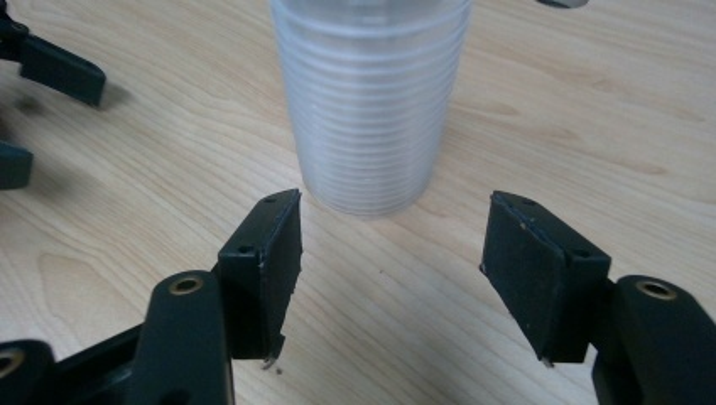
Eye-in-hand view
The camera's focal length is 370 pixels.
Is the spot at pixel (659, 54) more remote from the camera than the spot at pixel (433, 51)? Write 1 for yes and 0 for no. 1
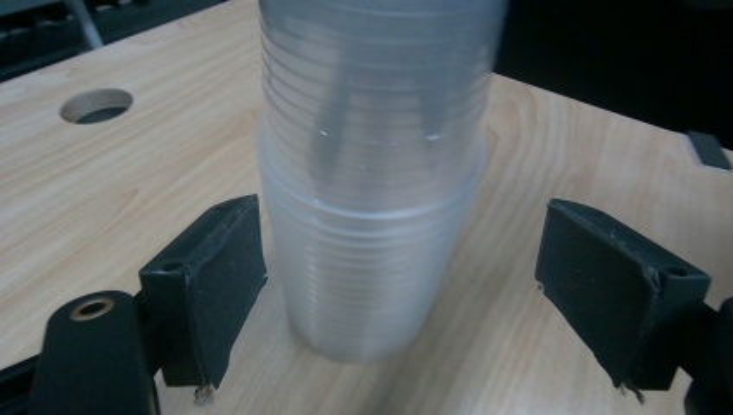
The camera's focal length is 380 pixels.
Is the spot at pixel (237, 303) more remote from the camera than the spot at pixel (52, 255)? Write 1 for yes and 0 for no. 0
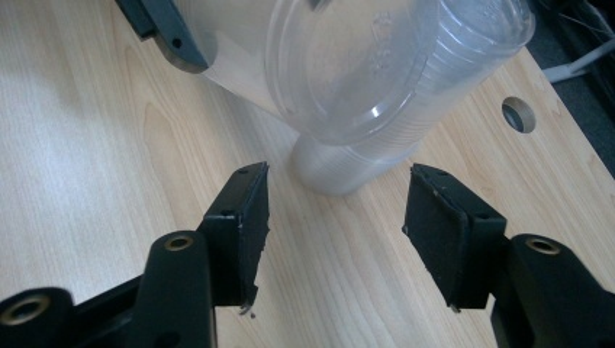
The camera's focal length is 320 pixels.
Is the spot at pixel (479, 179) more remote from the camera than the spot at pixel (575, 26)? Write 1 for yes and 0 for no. 0
